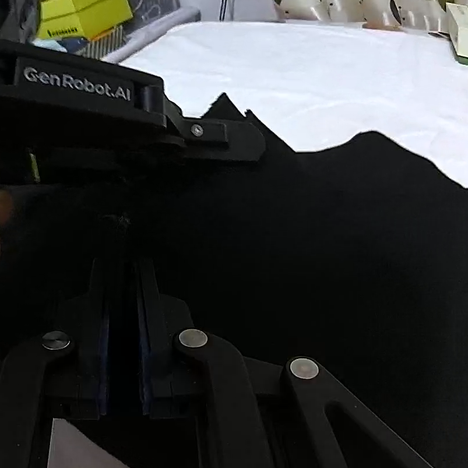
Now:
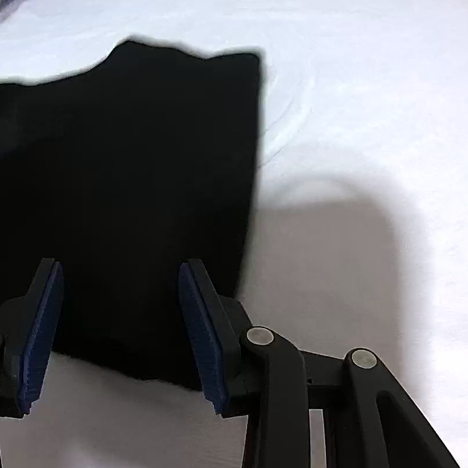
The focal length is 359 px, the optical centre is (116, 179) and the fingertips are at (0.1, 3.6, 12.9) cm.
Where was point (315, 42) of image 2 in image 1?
out of view
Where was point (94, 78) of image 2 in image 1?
[335, 162]
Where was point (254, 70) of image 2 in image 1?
out of view
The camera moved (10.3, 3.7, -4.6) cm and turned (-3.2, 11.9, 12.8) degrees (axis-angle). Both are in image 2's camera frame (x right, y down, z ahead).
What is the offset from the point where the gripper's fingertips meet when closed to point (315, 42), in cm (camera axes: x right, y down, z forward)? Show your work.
Same point in image 1: out of view, so can't triangulate
Depth ≈ 22.4 cm
Right of the camera ≈ 14.8 cm
Down from the camera ≈ -10.2 cm
Offset = (right, down, depth) − fingertips = (14.8, -10.2, 22.4) − (0.1, 3.6, 12.9) = (14.7, -13.8, 9.5) cm
Would closing now pinch that exact spot? no
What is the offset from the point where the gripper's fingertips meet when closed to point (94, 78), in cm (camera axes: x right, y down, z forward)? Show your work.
Same point in image 1: (335, 162)
Lens distortion: too large to triangulate
Depth ≈ 27.0 cm
Right of the camera ≈ -1.8 cm
Down from the camera ≈ -7.8 cm
Offset = (right, down, depth) − fingertips = (-1.8, -7.8, 27.0) − (0.1, 3.6, 12.9) = (-1.9, -11.4, 14.1) cm
Would closing now pinch that exact spot? no
